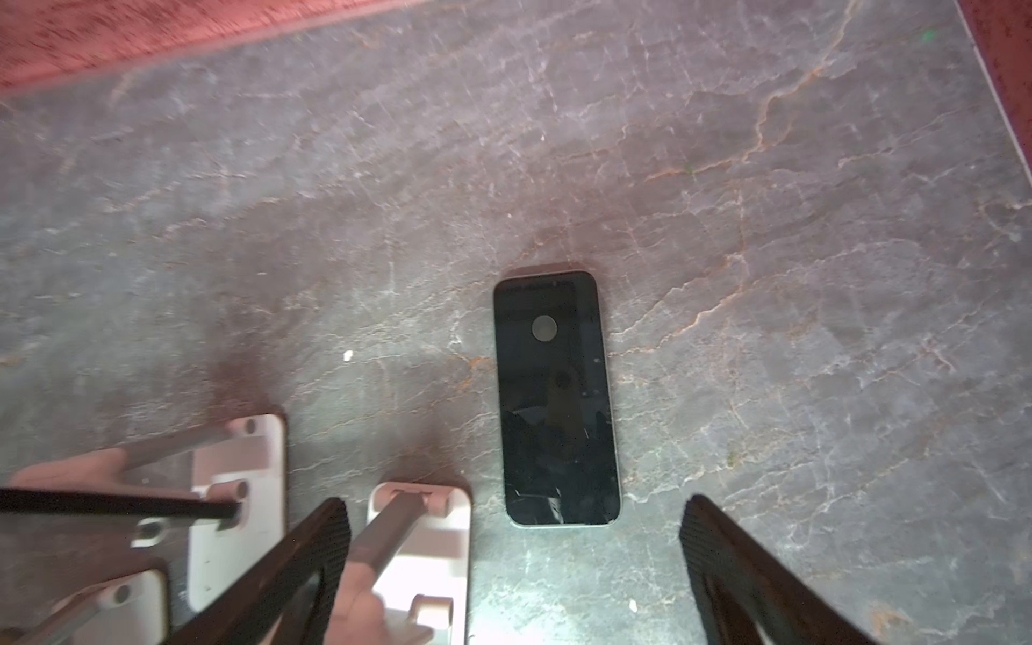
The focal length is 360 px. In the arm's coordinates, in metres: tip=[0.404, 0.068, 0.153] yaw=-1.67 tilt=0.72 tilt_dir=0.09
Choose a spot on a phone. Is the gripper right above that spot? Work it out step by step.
Phone: at (557, 399)
Where the gripper would land: (542, 453)
Gap right in the picture ≈ 0.010 m
Gap up in the picture ≈ 0.031 m
Picture right, in the arm's axes = (cos(yaw), sin(yaw)) = (cos(-1.67), sin(-1.67)) = (-0.099, -0.995)
Picture up, in the arm's axes = (-sin(yaw), cos(yaw)) = (0.995, -0.099)
Move = gap right * picture right + gap up * picture up = 0.010 * (-0.099, -0.995) + 0.031 * (0.995, -0.099) = (0.030, -0.013) m
Goal = tip + move = (0.404, 0.068) + (0.030, -0.013) = (0.434, 0.055) m
Distance to move = sqrt(0.030^2 + (-0.013)^2) = 0.033 m
Lined up (within 0.02 m)? 0.033 >= 0.02, so no
